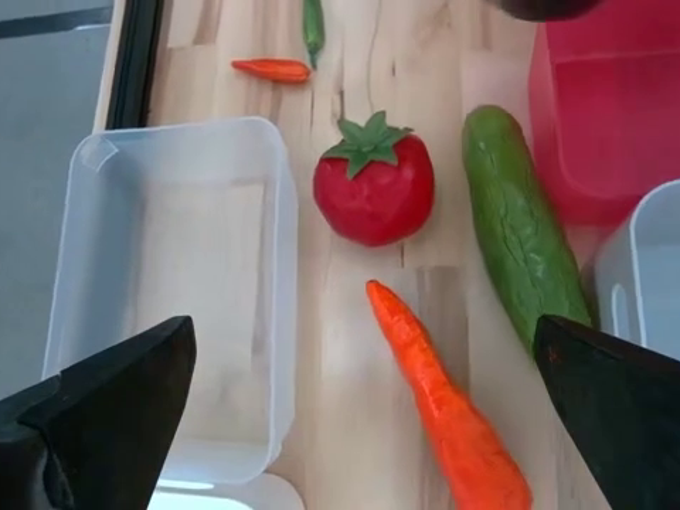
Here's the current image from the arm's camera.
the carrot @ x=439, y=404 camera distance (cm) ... 23.8
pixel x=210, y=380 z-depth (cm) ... 28.5
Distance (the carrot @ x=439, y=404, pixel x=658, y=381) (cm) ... 17.3
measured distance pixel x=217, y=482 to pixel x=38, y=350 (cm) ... 127.5
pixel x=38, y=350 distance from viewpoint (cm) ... 121.3
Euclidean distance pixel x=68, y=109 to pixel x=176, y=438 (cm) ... 147.4
